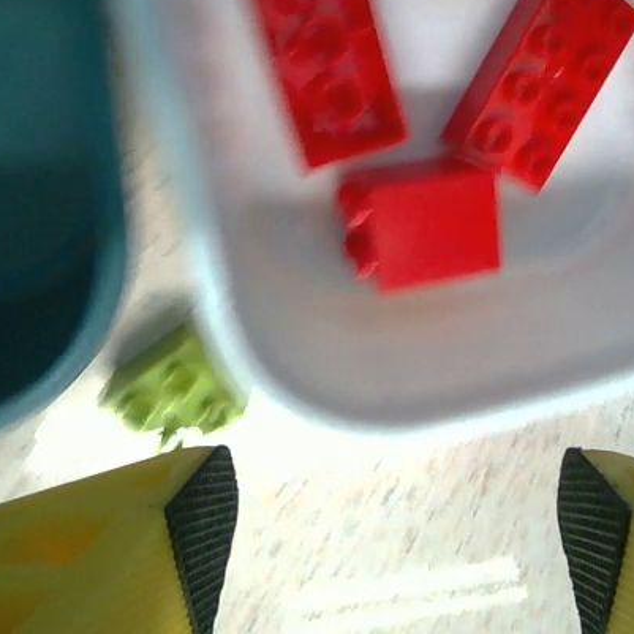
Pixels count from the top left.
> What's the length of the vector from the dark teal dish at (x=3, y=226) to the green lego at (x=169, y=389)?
6.6 cm
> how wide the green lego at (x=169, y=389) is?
3.0 cm
